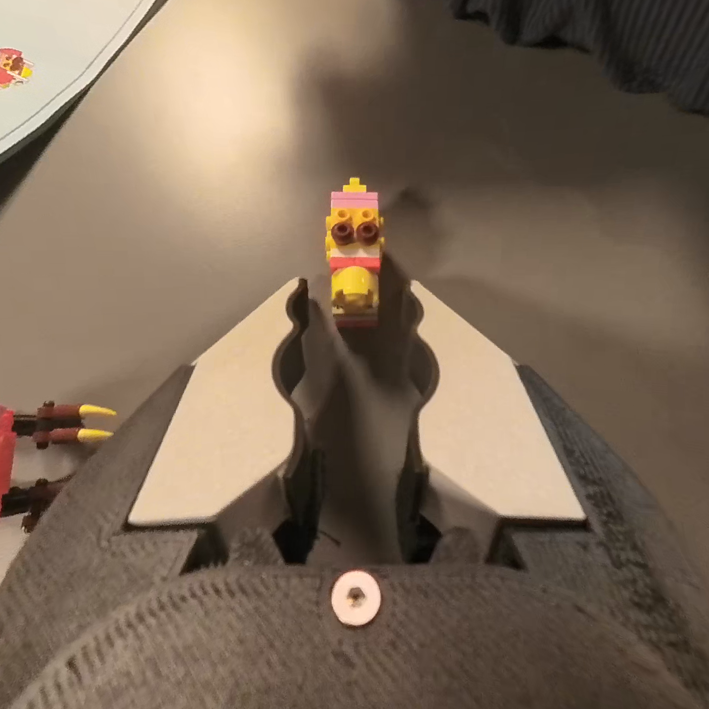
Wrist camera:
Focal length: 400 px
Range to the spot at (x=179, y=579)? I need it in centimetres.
5.5 centimetres.
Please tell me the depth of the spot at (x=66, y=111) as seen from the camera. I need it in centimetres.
18.1 centimetres.
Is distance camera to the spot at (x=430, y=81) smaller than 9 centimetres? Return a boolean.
False
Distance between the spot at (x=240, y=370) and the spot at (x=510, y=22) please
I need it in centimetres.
18.7 centimetres.
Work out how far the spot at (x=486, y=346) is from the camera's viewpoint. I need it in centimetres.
10.0 centimetres.
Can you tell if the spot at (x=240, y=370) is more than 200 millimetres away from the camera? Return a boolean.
False
